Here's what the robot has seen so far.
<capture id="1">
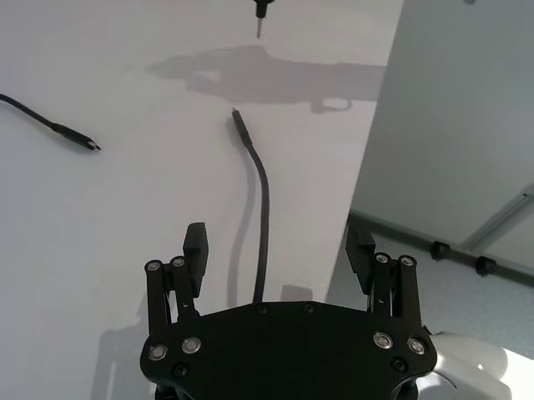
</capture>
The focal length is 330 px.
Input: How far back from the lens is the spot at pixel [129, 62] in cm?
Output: about 32.6 cm
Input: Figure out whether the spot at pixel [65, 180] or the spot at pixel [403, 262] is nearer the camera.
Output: the spot at pixel [403, 262]
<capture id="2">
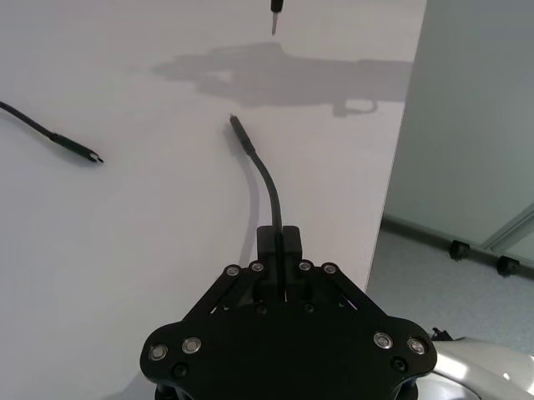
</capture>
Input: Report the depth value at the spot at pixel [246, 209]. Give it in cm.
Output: about 21.3 cm
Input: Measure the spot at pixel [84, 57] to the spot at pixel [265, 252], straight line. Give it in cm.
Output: about 28.6 cm
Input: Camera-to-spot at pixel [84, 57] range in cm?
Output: about 31.4 cm
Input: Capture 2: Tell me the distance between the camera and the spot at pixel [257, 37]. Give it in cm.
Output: about 32.7 cm
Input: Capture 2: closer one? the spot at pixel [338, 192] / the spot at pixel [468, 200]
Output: the spot at pixel [338, 192]
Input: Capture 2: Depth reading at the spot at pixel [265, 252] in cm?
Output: about 15.9 cm
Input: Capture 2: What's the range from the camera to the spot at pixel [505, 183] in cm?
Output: about 83.0 cm
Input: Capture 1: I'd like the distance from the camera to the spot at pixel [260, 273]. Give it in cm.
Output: about 20.3 cm
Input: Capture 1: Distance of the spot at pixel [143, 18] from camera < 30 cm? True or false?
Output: false
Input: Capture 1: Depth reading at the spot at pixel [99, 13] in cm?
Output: about 38.9 cm
